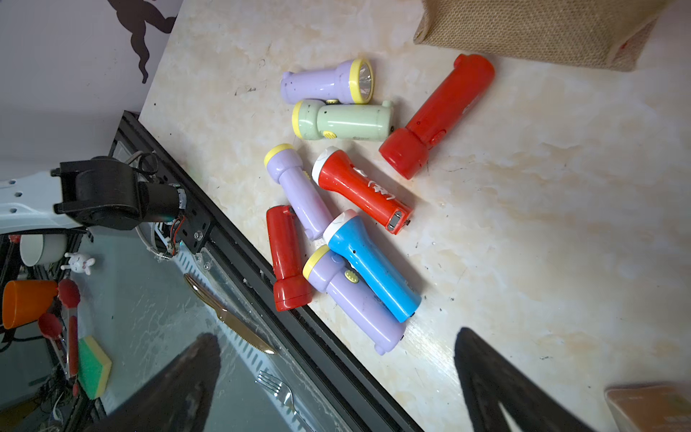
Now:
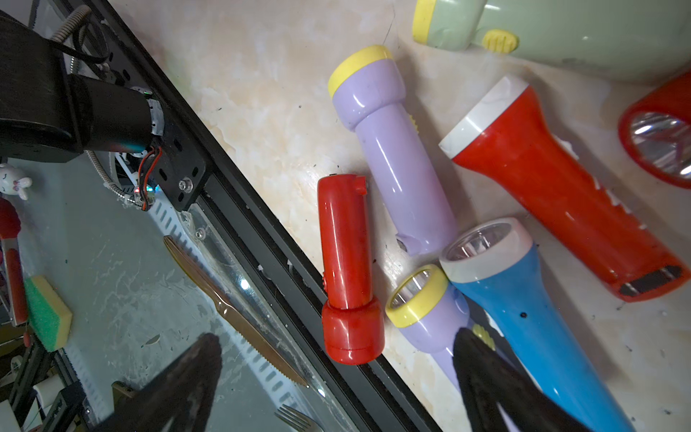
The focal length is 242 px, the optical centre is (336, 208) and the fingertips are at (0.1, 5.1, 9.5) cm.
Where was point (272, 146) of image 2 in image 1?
[247, 202]
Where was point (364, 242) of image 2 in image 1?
[292, 241]
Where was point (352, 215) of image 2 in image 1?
[282, 225]
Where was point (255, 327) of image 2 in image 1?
[242, 321]
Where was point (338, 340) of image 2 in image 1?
[280, 297]
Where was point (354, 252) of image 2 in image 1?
[285, 245]
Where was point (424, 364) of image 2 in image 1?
[339, 313]
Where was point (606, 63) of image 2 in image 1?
[367, 136]
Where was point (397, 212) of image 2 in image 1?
[301, 218]
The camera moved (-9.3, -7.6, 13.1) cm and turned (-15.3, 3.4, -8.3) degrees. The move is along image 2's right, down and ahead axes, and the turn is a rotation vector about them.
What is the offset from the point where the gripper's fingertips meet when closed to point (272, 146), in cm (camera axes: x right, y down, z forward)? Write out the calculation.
Match in image 1: (247, 202)
Lens distortion: small
Corrected for the turn = (247, 202) rotated by (15.3, -3.4, 8.3) degrees = (232, 119)
Shift in x = 232 − 272 = -40 px
Pixels from centre = 232 − 336 = -104 px
Depth = (focal length × move right − pixels from centre × move ahead) / shift = (242 × (-9.3) − (-104) × 13.1) / (-40) = (-2250.6 − (-1362.4)) / (-40) = -888.2 / (-40) = 22.2 cm
Right of the camera ≈ -5.9 cm
Down from the camera ≈ -5.2 cm
Offset = (right, down, depth) − fingertips = (-5.9, -5.2, 22.2) − (0.1, 5.1, 9.5) = (-6.0, -10.3, 12.7) cm
Would closing now pinch that exact spot? no
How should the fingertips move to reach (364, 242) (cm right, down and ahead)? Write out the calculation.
Match in image 1: (292, 241)
Lens distortion: small
Corrected for the turn = (292, 241) rotated by (15.3, -3.4, 8.3) degrees = (277, 168)
Shift in x = 277 − 364 = -87 px
Pixels from centre = 277 − 336 = -59 px
Depth = (focal length × move right − pixels from centre × move ahead) / shift = (242 × (-9.3) − (-59) × 13.1) / (-87) = (-2250.6 − (-772.9)) / (-87) = -1477.7 / (-87) = 17.0 cm
Right of the camera ≈ 1.9 cm
Down from the camera ≈ 2.2 cm
Offset = (right, down, depth) − fingertips = (1.9, 2.2, 17.0) − (0.1, 5.1, 9.5) = (1.8, -2.9, 7.5) cm
Would closing now pinch that exact spot? no
